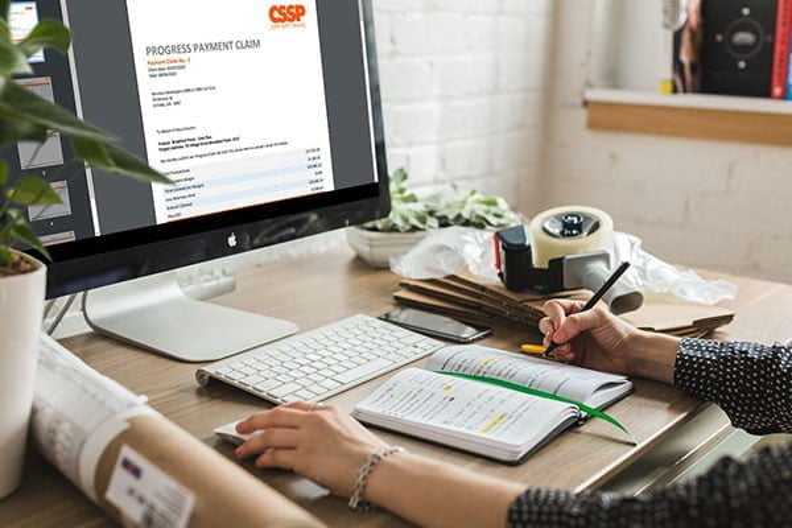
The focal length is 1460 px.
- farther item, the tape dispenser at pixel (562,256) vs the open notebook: the tape dispenser
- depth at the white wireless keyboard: 1.5 m
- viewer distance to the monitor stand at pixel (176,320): 1.6 m
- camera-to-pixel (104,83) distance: 1.4 m
